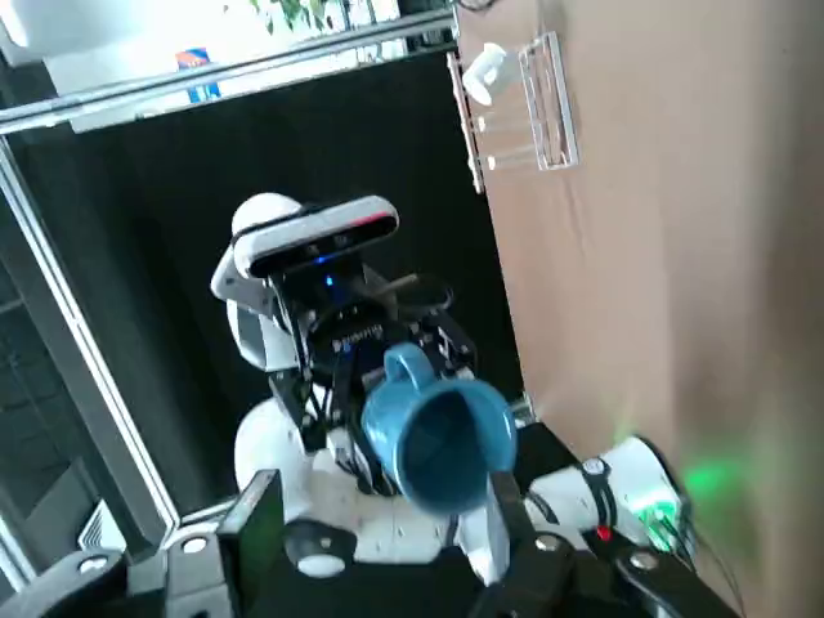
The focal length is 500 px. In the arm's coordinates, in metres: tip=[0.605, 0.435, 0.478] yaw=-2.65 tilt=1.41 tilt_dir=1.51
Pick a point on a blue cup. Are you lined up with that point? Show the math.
Blue cup: at (421, 440)
Going straight down, the gripper lands: right of the picture
Gap right in the picture: about -0.025 m
Gap up in the picture: about -0.078 m
Picture right, in the arm's axes = (cos(yaw), sin(yaw)) = (cos(-2.65), sin(-2.65)) = (-0.882, -0.472)
Picture up, in the arm's axes = (-sin(yaw), cos(yaw)) = (0.472, -0.882)
Move = gap right * picture right + gap up * picture up = -0.025 * (-0.882, -0.472) + (-0.078) * (0.472, -0.882) = (-0.015, 0.081) m
New position = tip + move = (0.605, 0.435) + (-0.015, 0.081) = (0.590, 0.516) m
Distance to move = sqrt((-0.015)^2 + 0.081^2) = 0.082 m
Lined up (within 0.02 m)? 0.082 >= 0.02, so no
